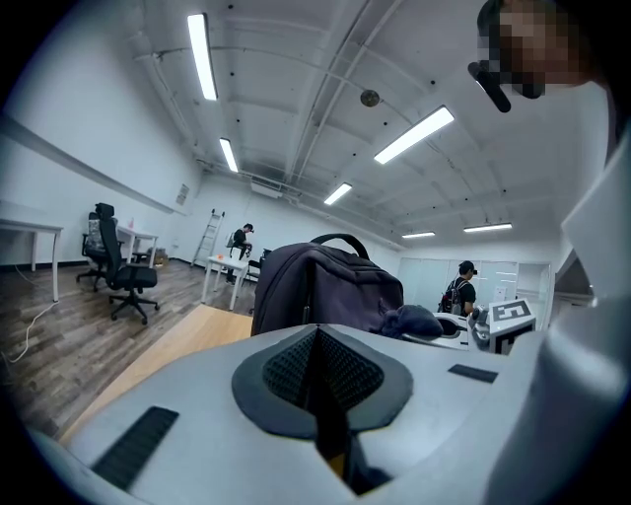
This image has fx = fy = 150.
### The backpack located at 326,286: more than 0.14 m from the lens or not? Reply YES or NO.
YES.

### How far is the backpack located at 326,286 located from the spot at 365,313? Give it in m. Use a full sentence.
The segment joining the backpack located at 326,286 and the spot at 365,313 has a length of 0.096 m.

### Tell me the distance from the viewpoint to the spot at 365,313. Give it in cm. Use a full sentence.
The distance between the lens and the spot at 365,313 is 23.0 cm.

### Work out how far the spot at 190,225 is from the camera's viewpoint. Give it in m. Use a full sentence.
The distance from the camera to the spot at 190,225 is 3.804 m.

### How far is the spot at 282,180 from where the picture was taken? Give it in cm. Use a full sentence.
Seen from the camera, the spot at 282,180 lies at a depth of 436.6 cm.

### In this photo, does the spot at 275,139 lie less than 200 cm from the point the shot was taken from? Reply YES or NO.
NO.

